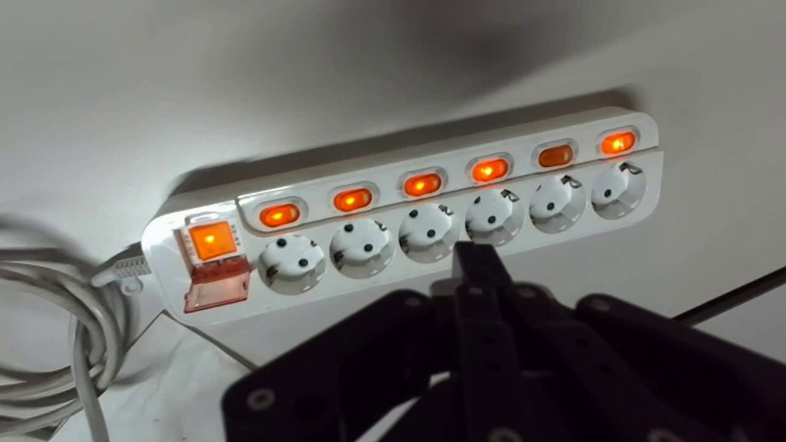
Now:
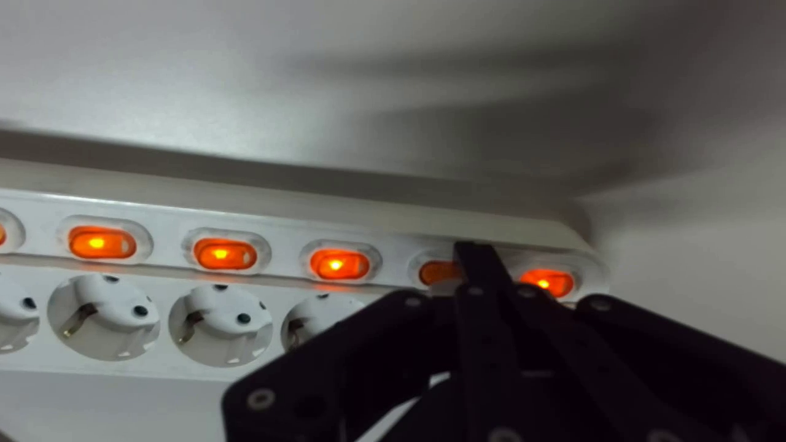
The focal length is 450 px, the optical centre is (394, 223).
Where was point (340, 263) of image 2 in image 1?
[490, 168]
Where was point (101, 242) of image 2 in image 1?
[352, 199]
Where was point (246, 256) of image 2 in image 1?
[435, 182]
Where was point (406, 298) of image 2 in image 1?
on the gripper
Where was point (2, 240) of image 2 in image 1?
[298, 216]
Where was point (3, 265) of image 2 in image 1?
[300, 230]
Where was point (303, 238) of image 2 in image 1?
[464, 160]
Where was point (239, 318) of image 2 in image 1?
[428, 234]
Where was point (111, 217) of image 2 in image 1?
[354, 182]
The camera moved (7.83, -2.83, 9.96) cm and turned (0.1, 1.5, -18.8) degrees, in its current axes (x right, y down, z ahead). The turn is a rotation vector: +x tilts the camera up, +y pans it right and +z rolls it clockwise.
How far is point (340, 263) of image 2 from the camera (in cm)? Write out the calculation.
Match in image 1: (490, 168)
Lens distortion: small
Corrected for the turn = (490, 168) rotated by (-0.1, -1.5, 18.8) degrees = (490, 201)
Parallax in x = 490 - 340 = 150 px
Pixels from centre = 490 - 394 = 96 px
Depth = (focal length * move right - pixels from centre * move ahead) / parallax = (450 * 7.83 - 96 * 9.96) / 150 = (3523.5 - 956.16) / 150 = 2567.34 / 150 = 17.1 cm
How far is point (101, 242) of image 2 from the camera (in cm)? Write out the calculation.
Match in image 1: (352, 199)
Lens distortion: small
Corrected for the turn = (352, 199) rotated by (-0.1, -1.5, 18.8) degrees = (350, 186)
Parallax in x = 350 - 101 = 249 px
Pixels from centre = 350 - 394 = -44 px
Depth = (focal length * move right - pixels from centre * move ahead) / parallax = (450 * 7.83 - (-44) * 9.96) / 249 = (3523.5 - (-438.24)) / 249 = 3961.74 / 249 = 15.9 cm
